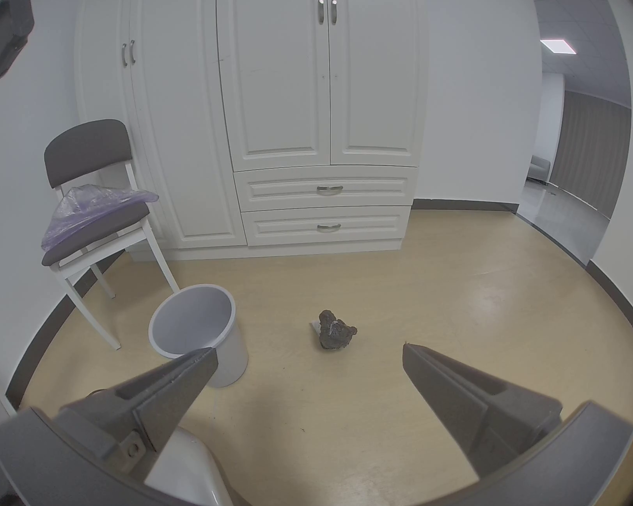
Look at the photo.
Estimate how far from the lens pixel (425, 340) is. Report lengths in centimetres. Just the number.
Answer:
62.1
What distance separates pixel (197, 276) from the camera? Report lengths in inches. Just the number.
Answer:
35.3
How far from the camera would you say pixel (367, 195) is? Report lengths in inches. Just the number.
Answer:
33.8
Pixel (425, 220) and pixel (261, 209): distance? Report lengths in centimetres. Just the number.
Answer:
116.0
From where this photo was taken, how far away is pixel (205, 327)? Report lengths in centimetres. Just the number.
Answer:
57.2
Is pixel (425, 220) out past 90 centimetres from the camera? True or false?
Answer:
True.
